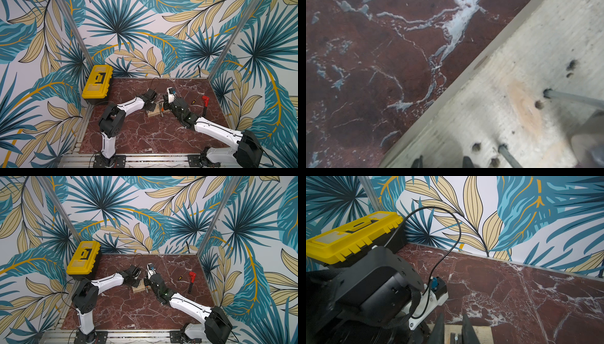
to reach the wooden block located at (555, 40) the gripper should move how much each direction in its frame It needs 0.066 meters to the right, 0.055 meters up and 0.034 meters forward.
